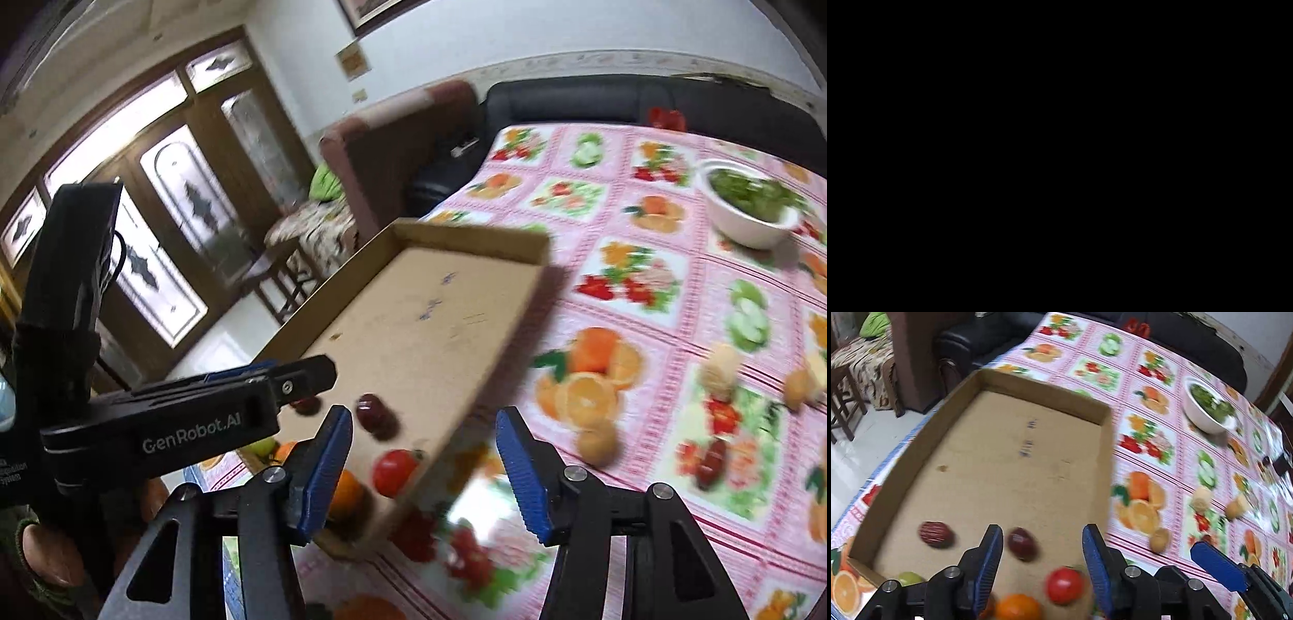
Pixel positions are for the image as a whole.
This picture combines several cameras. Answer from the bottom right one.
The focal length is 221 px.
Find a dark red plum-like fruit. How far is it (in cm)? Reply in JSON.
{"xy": [1022, 544], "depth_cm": 17.8}
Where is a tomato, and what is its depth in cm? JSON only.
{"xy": [1064, 585], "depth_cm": 15.9}
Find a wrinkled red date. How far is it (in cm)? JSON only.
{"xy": [935, 534], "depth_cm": 17.5}
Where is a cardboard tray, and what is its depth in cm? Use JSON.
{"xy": [1103, 417], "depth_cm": 30.2}
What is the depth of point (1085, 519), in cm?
22.5
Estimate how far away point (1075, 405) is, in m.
0.302
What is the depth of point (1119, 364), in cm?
42.5
